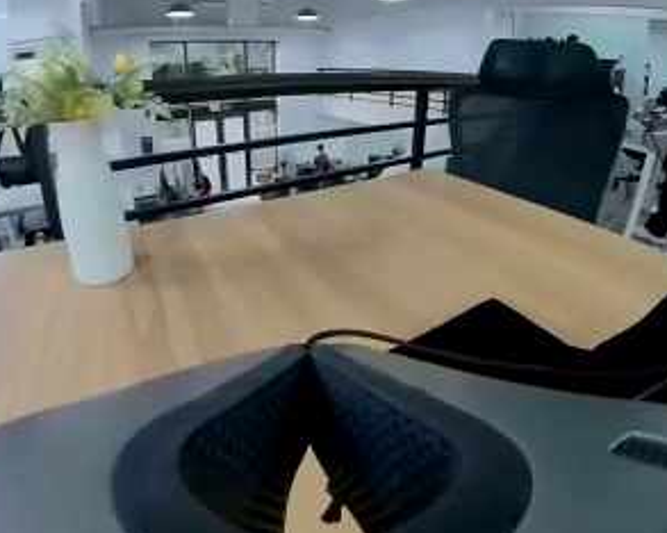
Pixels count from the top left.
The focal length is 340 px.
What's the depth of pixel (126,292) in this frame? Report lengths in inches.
Its depth is about 17.1 inches.

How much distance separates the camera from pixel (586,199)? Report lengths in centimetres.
Close to 88.2 centimetres.

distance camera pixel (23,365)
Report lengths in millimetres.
Depth: 304 millimetres.

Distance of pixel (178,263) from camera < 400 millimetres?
No.

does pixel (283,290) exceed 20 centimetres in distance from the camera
Yes.

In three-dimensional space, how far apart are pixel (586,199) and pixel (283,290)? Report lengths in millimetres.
Close to 924 millimetres.

